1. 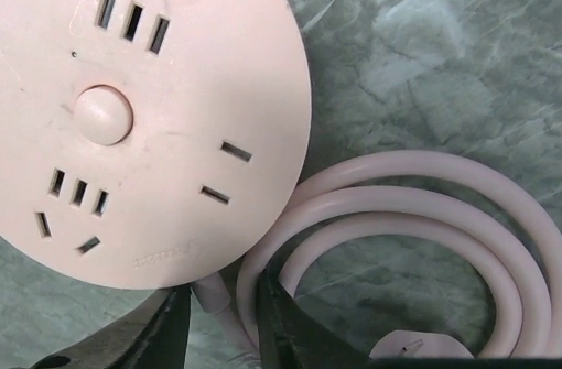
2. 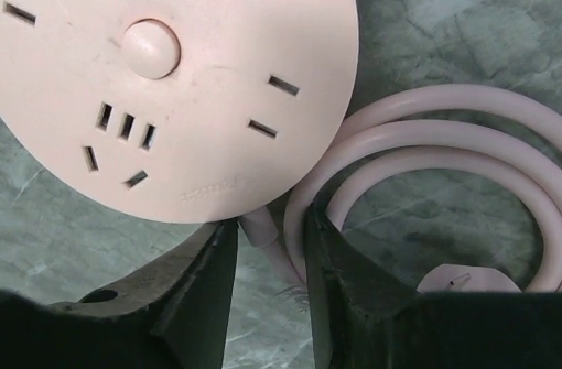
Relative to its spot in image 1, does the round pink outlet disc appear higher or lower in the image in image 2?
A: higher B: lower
A
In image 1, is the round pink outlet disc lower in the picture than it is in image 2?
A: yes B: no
A
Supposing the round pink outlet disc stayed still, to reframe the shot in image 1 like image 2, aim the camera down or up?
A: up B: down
B
